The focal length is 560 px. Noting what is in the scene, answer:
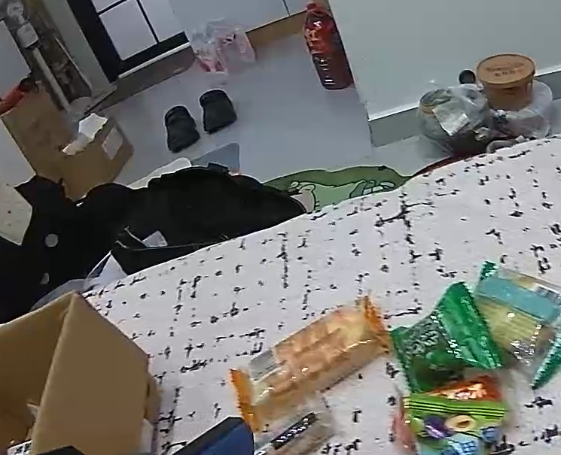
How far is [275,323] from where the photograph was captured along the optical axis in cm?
39.2

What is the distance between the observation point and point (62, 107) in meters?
2.954

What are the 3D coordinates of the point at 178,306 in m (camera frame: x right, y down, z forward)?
(-0.085, 0.062, 0.455)

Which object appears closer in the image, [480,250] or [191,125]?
[480,250]

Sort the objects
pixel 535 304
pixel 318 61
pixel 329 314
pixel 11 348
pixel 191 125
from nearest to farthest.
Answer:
pixel 535 304
pixel 329 314
pixel 11 348
pixel 318 61
pixel 191 125

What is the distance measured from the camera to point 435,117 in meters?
1.176

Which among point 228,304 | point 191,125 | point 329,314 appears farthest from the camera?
point 191,125

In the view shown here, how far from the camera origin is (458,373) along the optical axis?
0.911ft

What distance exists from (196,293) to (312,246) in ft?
0.343

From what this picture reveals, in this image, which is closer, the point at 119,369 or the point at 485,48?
the point at 119,369

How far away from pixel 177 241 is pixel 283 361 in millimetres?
760

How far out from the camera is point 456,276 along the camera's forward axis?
0.340 meters

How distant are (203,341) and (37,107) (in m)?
1.739

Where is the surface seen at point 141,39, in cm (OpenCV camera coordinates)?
(-82.9, -107.1, 304.4)

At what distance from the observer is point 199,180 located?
3.944 feet

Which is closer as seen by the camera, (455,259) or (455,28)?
(455,259)

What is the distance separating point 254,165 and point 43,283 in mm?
680

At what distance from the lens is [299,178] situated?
1.434 m

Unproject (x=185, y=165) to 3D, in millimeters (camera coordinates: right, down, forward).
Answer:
(-302, -197, 1752)

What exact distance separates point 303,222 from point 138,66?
2.956 m

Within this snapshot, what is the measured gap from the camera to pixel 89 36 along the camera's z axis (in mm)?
3002

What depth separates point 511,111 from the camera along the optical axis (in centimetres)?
115.6

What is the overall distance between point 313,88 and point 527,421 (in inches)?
66.38
